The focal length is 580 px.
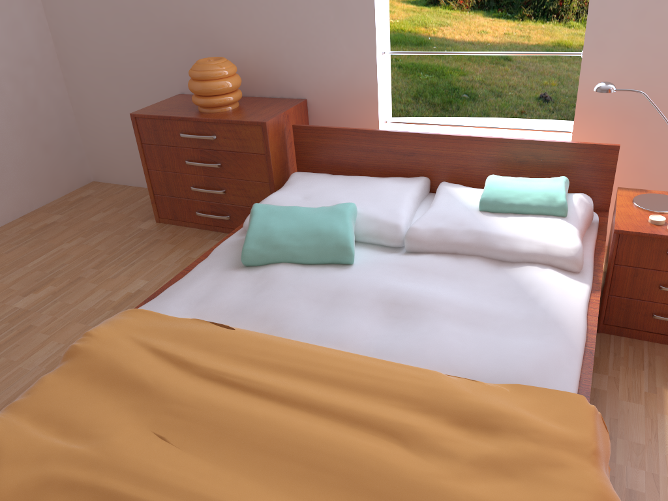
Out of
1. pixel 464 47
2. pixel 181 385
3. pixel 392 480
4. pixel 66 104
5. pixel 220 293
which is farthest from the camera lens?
pixel 464 47

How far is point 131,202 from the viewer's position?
3545mm

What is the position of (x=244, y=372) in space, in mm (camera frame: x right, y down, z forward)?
(-237, 324, 1539)

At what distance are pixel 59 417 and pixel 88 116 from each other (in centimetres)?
269

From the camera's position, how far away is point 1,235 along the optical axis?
325cm

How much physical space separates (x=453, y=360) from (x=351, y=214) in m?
0.81

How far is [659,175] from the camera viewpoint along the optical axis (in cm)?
243

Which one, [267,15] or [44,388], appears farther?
[267,15]

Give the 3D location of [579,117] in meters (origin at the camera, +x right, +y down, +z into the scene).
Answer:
(1.04, -0.57, 2.46)

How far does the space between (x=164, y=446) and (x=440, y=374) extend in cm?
70

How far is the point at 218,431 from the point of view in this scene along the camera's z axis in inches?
53.9

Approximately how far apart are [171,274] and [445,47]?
9.75ft

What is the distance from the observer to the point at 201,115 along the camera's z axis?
2821mm

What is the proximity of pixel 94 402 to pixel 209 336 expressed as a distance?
0.35m

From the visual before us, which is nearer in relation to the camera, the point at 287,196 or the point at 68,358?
the point at 68,358

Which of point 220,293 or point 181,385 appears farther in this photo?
point 220,293

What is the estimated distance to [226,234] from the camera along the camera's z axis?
306 centimetres

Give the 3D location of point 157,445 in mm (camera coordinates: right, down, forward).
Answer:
(-413, 457, 1354)

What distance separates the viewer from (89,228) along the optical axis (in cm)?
325

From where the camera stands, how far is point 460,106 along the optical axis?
4.71m

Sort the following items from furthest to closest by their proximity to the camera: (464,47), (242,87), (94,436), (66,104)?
(464,47) > (66,104) > (242,87) > (94,436)

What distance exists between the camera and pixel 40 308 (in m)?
2.54

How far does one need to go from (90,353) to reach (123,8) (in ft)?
7.45
